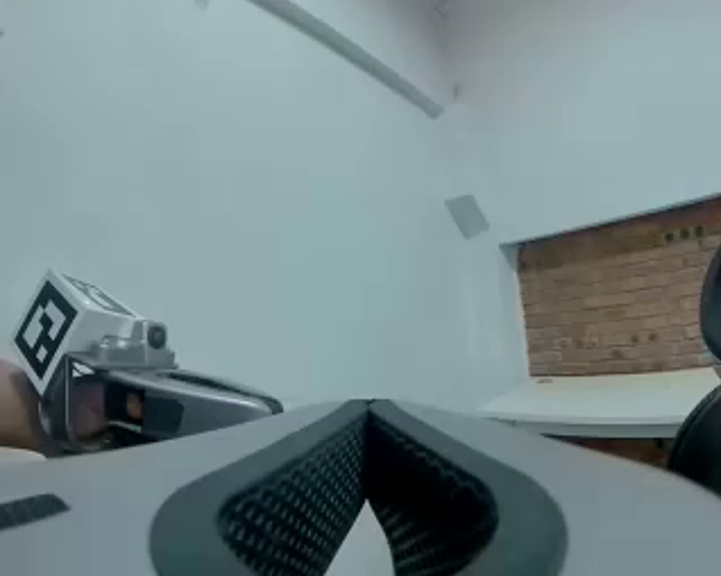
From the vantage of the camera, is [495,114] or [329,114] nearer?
[329,114]

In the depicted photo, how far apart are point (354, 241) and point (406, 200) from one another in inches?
14.43

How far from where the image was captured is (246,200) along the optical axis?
0.88 m

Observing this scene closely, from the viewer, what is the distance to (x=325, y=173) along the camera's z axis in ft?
3.54

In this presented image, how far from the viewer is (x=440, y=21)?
1.81 meters

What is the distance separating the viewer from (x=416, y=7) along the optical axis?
1596 mm

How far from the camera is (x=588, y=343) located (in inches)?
57.04

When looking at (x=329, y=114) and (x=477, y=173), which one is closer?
(x=329, y=114)

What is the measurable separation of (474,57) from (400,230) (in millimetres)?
1334

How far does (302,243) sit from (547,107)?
1.45 m

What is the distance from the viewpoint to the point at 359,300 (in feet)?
3.71

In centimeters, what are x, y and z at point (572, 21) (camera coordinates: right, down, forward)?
(113.1, -139.2, 130.0)

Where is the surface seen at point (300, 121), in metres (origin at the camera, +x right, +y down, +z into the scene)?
(-0.201, -0.536, 1.022)

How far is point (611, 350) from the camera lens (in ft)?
4.50

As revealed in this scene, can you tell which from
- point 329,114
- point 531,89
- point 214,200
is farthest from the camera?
point 531,89

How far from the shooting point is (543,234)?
150.9cm

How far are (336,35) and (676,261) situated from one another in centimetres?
174.2

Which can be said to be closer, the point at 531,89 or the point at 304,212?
the point at 304,212

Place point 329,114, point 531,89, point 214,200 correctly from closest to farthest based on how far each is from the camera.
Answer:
point 214,200 < point 329,114 < point 531,89

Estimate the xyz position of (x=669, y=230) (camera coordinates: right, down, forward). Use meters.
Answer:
(1.367, -0.216, 1.176)

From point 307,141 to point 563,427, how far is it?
123.3 cm

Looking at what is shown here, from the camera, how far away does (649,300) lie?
1.25 m

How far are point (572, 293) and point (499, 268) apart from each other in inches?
15.05
